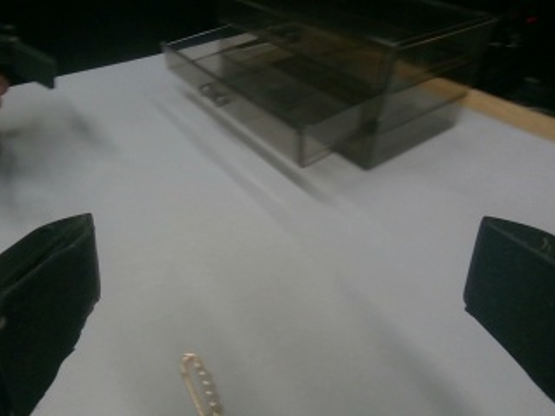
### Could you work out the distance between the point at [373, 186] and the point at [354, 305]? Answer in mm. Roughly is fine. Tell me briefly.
Just about 121 mm.

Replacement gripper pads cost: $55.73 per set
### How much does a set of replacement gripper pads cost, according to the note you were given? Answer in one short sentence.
A set of replacement gripper pads costs $55.73.

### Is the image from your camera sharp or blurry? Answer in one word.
Blurry

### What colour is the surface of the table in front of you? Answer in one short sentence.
The table surface is white.

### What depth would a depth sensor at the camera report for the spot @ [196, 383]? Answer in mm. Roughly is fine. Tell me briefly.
The depth is 189 mm.

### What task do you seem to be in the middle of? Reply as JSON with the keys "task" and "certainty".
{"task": "possibly putting a small hair-clip-like item into a drawer, or having just taken it out", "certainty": "low"}

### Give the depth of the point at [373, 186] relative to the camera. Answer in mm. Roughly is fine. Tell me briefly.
I'd say 319 mm.

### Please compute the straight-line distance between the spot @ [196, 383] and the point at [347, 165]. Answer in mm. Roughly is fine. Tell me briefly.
Just about 221 mm.

